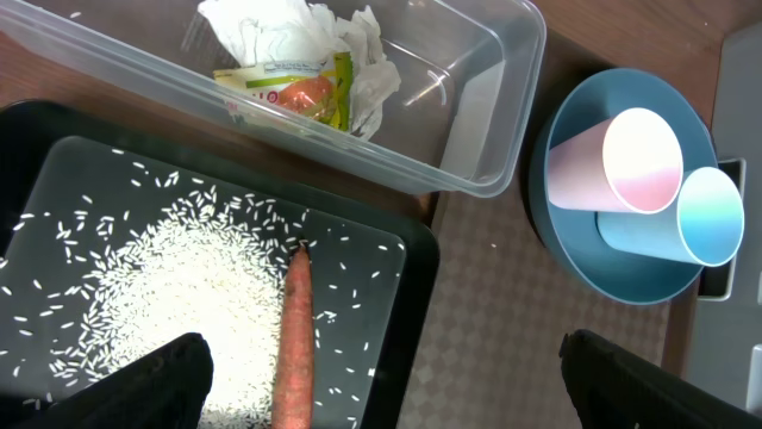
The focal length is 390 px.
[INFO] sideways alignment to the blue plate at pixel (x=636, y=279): 0.227 m to the right
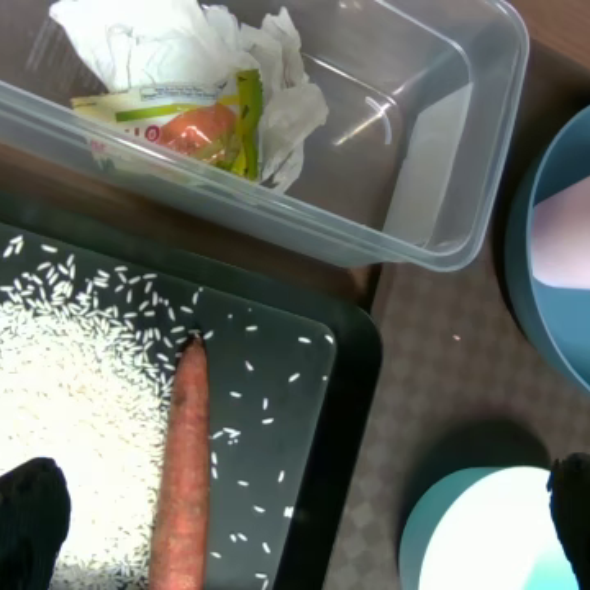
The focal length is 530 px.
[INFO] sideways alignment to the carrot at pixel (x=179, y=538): 0.059 m to the left
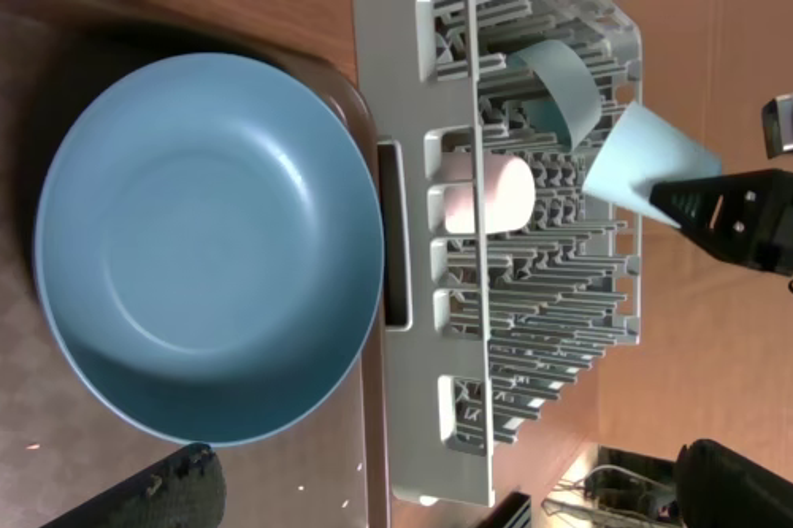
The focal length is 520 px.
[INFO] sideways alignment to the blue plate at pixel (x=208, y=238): 0.139 m to the left
